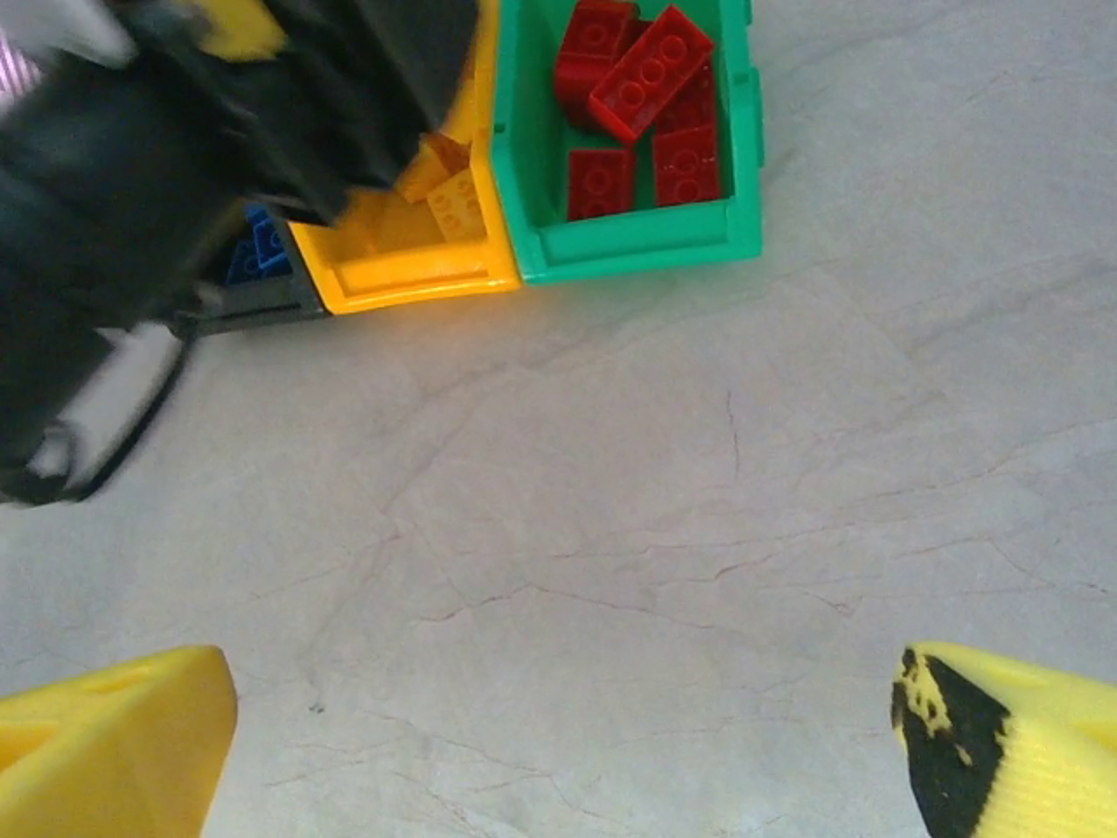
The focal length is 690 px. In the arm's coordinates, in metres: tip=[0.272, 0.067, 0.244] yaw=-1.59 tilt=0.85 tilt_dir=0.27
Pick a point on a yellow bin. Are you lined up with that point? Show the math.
Yellow bin: at (416, 261)
Where the gripper would land, going straight down: (725, 671)
Gap right in the picture ≈ -0.138 m
Gap up in the picture ≈ 0.208 m
Picture right, in the arm's axes = (cos(yaw), sin(yaw)) = (cos(-1.59), sin(-1.59)) = (-0.019, -1.000)
Picture up, in the arm's axes = (-sin(yaw), cos(yaw)) = (1.000, -0.019)
Move = gap right × picture right + gap up × picture up = -0.138 × (-0.019, -1.000) + 0.208 × (1.000, -0.019) = (0.211, 0.134) m
New position = tip + move = (0.272, 0.067) + (0.211, 0.134) = (0.483, 0.201) m
Length of the move = √(0.211² + 0.134²) = 0.250 m
Lined up (within 0.02 m)? 0.250 ≥ 0.02, so no
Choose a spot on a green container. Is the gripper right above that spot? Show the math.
Green container: at (533, 138)
Where the gripper would land, going straight down: (725, 671)
Gap right in the picture ≈ -0.067 m
Gap up in the picture ≈ 0.261 m
Picture right, in the arm's axes = (cos(yaw), sin(yaw)) = (cos(-1.59), sin(-1.59)) = (-0.019, -1.000)
Picture up, in the arm's axes = (-sin(yaw), cos(yaw)) = (1.000, -0.019)
Move = gap right × picture right + gap up × picture up = -0.067 × (-0.019, -1.000) + 0.261 × (1.000, -0.019) = (0.262, 0.062) m
New position = tip + move = (0.272, 0.067) + (0.262, 0.062) = (0.534, 0.129) m
Length of the move = √(0.262² + 0.062²) = 0.269 m
Lined up (within 0.02 m)? 0.269 ≥ 0.02, so no
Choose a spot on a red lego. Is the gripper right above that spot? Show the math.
Red lego: at (672, 51)
Where the gripper would land, going straight down: (725, 671)
Gap right in the picture ≈ 0.007 m (as if seen from straight overhead; perspective puts the point's pixel left of the landing spot)
Gap up in the picture ≈ 0.298 m
Picture right, in the arm's axes = (cos(yaw), sin(yaw)) = (cos(-1.59), sin(-1.59)) = (-0.019, -1.000)
Picture up, in the arm's axes = (-sin(yaw), cos(yaw)) = (1.000, -0.019)
Move = gap right × picture right + gap up × picture up = 0.007 × (-0.019, -1.000) + 0.298 × (1.000, -0.019) = (0.298, -0.013) m
New position = tip + move = (0.272, 0.067) + (0.298, -0.013) = (0.570, 0.054) m
Length of the move = √(0.298² + (-0.013)²) = 0.298 m
Lined up (within 0.02 m)? 0.298 ≥ 0.02, so no
